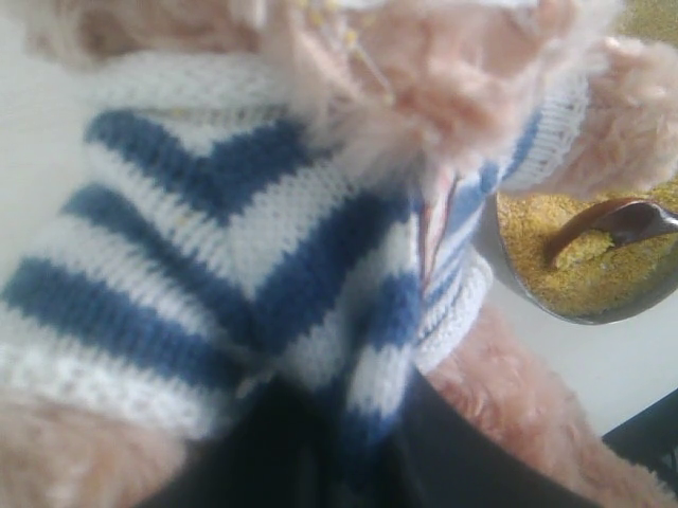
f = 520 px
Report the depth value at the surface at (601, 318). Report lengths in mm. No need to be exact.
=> 257
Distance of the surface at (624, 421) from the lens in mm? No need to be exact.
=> 361
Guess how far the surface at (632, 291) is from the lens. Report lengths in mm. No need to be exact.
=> 265
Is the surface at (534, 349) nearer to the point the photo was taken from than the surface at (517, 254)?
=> No.
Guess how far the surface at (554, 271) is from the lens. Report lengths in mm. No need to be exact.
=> 244
